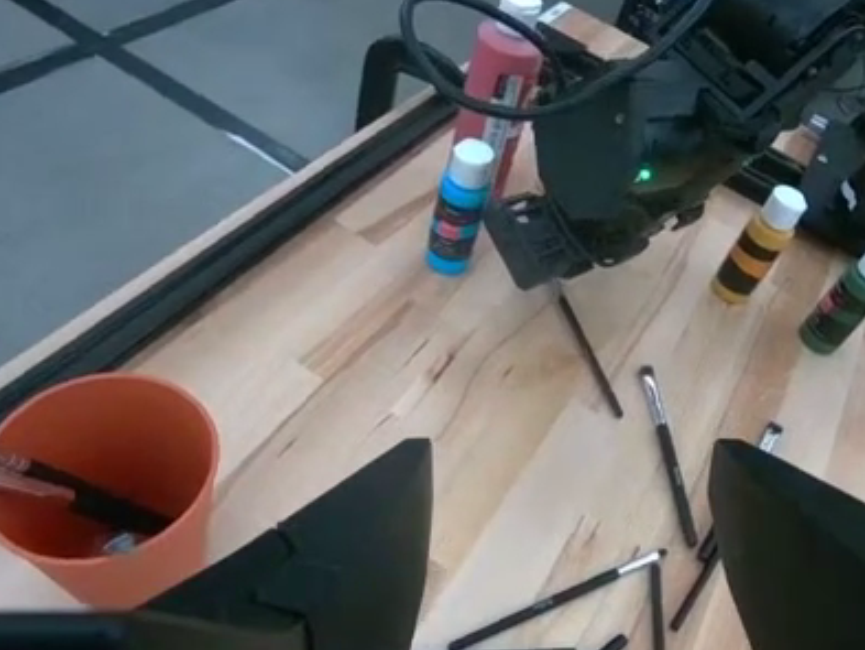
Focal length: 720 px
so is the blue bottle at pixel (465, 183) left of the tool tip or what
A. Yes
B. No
A.
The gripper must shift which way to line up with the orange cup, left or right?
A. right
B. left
B.
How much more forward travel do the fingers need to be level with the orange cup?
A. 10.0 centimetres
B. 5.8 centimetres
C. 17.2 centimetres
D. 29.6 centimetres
C.
